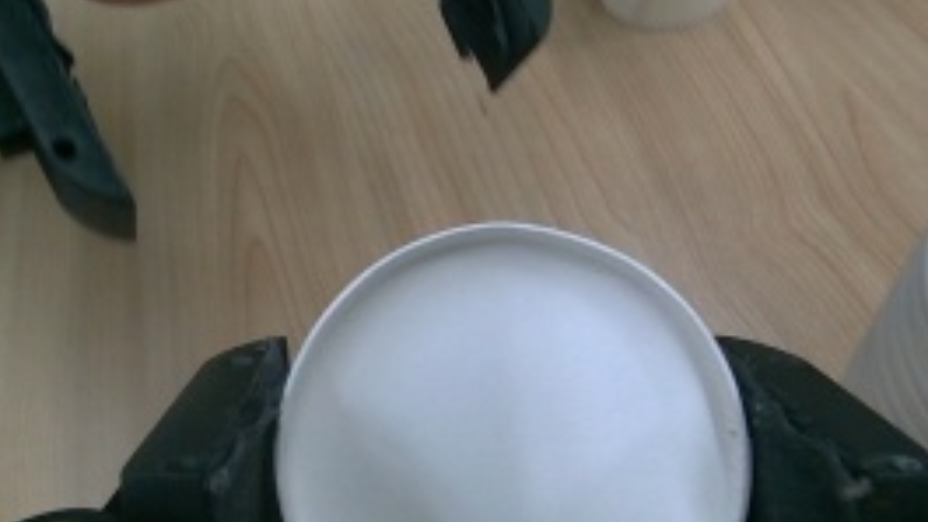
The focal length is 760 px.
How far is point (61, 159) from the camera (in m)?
0.116
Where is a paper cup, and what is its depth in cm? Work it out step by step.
Position in the image: (513, 432)
Edges: (278, 460), (747, 460)
Span in the image = 747 − 278 = 469 px
Actual span ≈ 4.7 cm
Depth = focal length × actual span ÷ span in the image = 760 × 4.7 ÷ 469 = 7.6 cm
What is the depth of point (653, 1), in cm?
30.1
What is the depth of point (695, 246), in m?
0.253
